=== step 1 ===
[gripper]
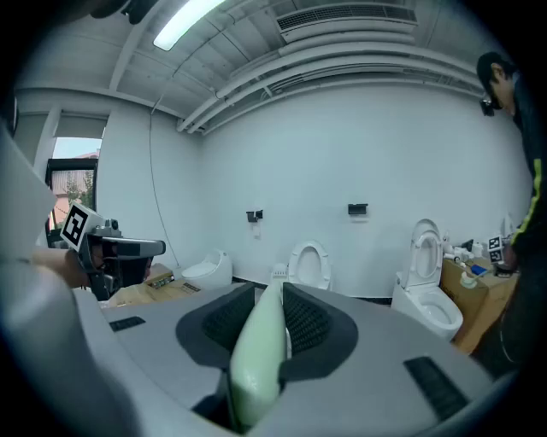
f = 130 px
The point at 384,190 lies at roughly 39 inches from the camera.
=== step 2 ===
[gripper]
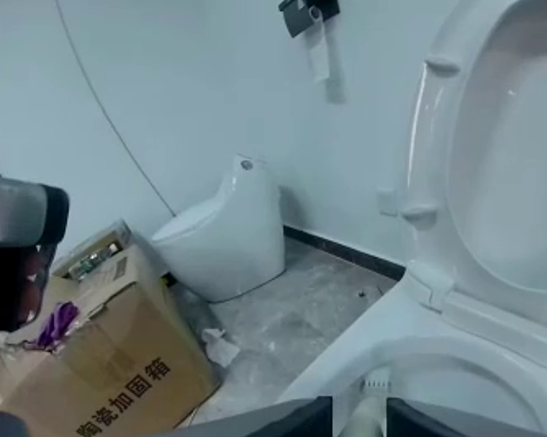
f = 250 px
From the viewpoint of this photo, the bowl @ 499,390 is 7 inches away.
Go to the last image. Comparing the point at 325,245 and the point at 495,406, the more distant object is the point at 325,245.
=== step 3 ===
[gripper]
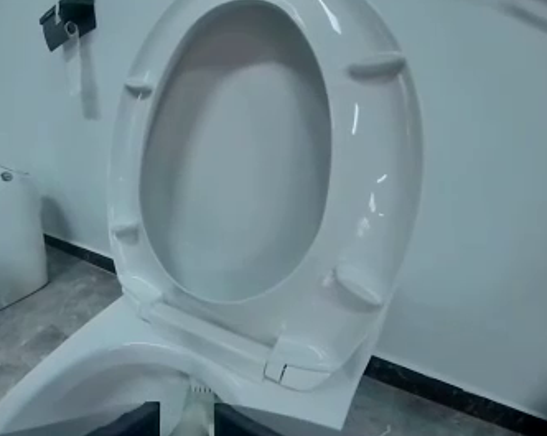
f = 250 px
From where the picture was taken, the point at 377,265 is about 8 inches away.
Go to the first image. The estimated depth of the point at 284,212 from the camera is 58 inches.
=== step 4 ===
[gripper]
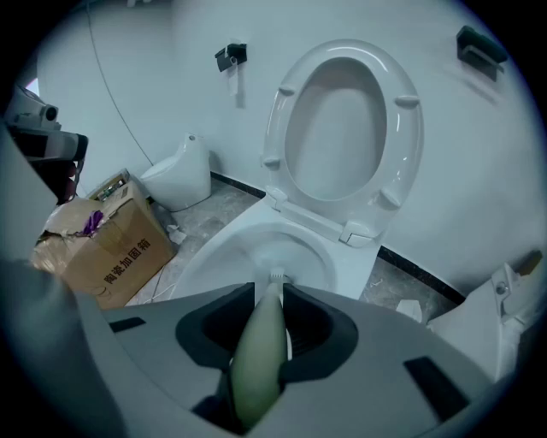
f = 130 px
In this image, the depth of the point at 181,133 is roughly 48 inches.
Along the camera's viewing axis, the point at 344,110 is 8 inches out.
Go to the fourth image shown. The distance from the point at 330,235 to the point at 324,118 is 11 inches.
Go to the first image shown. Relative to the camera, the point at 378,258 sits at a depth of 42 inches.
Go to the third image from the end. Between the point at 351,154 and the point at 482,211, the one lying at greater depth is the point at 351,154.
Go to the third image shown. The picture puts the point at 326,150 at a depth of 9 inches.
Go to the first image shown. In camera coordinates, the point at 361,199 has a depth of 43 inches.
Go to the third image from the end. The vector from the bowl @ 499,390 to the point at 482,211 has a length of 10 inches.
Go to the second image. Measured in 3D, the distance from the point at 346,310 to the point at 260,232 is 21 inches.
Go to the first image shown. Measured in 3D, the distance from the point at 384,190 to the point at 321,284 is 42 inches.
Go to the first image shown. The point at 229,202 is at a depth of 71 inches.
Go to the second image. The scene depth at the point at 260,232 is 48 inches.
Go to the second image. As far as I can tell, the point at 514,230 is 8 inches from the camera.
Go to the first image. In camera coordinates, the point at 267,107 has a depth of 56 inches.
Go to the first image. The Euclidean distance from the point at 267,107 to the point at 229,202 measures 56 inches.
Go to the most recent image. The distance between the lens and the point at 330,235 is 12 inches.
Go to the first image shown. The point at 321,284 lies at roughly 38 inches from the camera.
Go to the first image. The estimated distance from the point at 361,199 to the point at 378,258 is 25 inches.
